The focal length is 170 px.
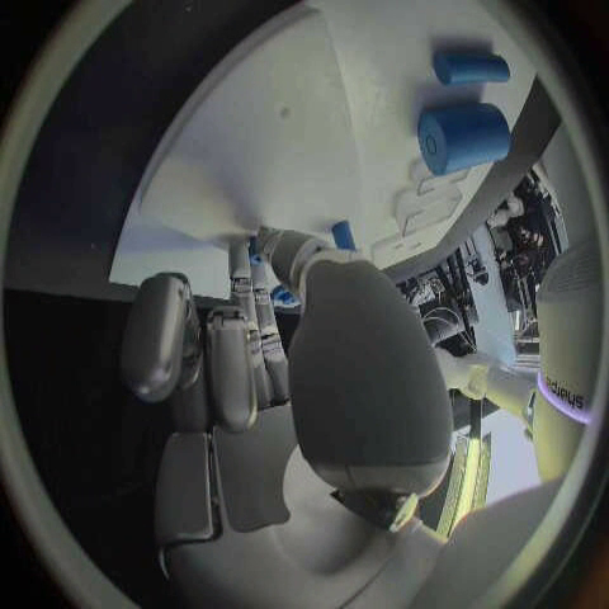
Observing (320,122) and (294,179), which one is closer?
(320,122)

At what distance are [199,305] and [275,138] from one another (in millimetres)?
254

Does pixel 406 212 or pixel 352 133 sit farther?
pixel 406 212

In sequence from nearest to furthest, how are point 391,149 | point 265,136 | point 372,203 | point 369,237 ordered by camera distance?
point 265,136
point 391,149
point 372,203
point 369,237

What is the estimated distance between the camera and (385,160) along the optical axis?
9.5 centimetres

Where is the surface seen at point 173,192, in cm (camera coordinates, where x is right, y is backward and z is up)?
(-6.4, -6.5, 4.5)

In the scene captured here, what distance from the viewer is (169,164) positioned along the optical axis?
0.053 m

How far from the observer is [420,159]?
0.310 feet

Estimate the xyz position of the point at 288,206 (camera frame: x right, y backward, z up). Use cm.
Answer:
(-0.8, -10.7, 5.3)

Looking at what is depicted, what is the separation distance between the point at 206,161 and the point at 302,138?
0.046 metres

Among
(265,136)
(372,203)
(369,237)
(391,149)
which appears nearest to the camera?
(265,136)

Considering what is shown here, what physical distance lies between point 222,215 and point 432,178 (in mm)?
163

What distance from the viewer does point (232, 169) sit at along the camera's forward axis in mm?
70

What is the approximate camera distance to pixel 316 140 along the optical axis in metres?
0.071

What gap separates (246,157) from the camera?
0.068 m

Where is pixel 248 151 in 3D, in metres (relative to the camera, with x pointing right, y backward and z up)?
(-0.024, -0.065, 0.057)

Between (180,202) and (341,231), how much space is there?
119mm

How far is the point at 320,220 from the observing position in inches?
5.17

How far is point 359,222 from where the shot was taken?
0.158 meters

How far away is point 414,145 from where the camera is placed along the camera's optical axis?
8.3 cm

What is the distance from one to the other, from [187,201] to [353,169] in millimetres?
101

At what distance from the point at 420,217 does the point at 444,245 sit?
0.313 metres

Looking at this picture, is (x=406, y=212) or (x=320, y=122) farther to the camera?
(x=406, y=212)
